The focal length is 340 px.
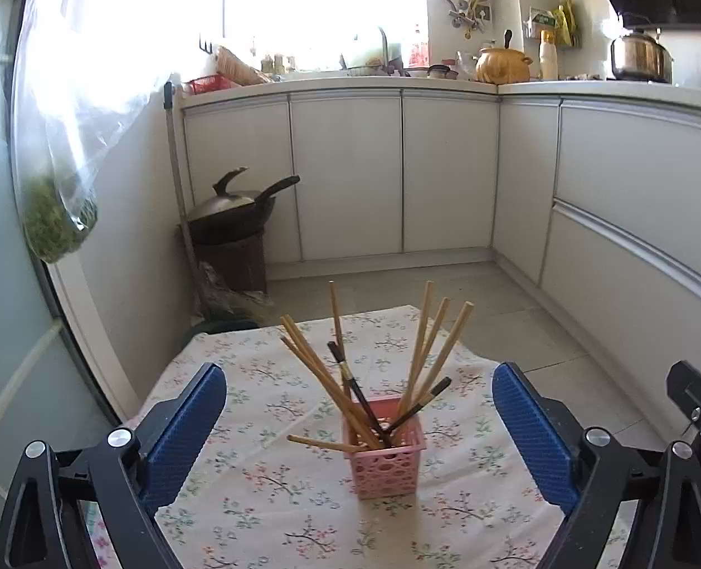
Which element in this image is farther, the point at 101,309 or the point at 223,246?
the point at 223,246

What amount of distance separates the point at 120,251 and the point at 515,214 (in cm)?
127.9

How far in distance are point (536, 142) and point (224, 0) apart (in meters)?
1.731

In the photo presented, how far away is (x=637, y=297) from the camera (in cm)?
61.4

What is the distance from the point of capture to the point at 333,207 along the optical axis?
49.98 inches

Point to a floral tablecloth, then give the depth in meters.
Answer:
[305,532], 0.297 meters

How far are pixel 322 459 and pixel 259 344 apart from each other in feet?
0.864

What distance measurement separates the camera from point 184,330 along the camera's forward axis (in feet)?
3.391

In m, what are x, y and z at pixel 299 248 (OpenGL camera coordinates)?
(-0.200, 0.140, -1.336)

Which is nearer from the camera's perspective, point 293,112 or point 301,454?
point 301,454

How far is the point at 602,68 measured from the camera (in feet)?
3.248

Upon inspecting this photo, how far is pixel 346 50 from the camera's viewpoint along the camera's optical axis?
133.6cm

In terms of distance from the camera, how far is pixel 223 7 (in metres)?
1.313

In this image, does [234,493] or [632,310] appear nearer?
[234,493]

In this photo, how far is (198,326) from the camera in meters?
0.961

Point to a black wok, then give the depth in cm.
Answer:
[235,212], 92.6 cm

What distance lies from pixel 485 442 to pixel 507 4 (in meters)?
1.914

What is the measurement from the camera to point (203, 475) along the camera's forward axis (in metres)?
0.358

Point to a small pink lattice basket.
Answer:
(386, 444)

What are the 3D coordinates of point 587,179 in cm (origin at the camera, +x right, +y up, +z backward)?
(64.9, 28.5, -74.9)
